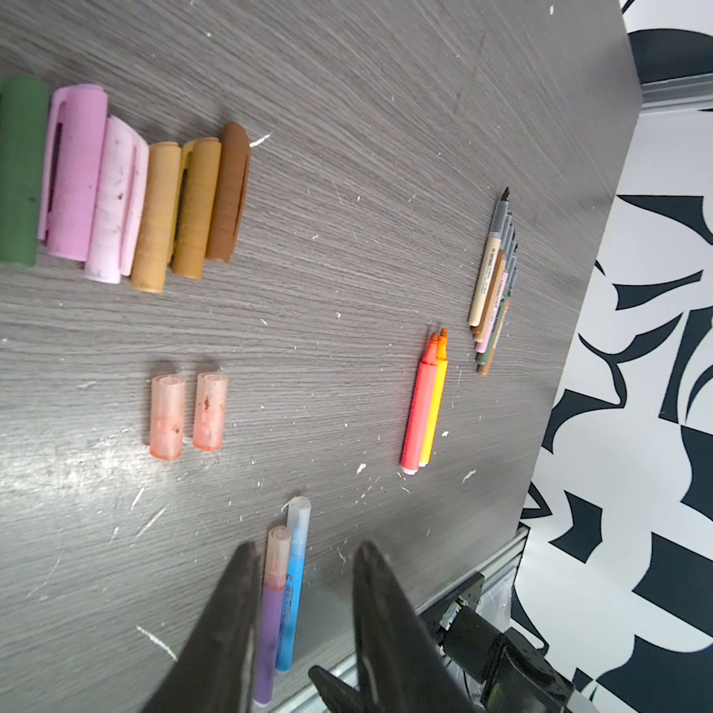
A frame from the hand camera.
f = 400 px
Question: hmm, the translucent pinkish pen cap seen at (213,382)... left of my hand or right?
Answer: left

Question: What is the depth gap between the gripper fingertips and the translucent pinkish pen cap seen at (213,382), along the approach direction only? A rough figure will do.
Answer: 11 cm

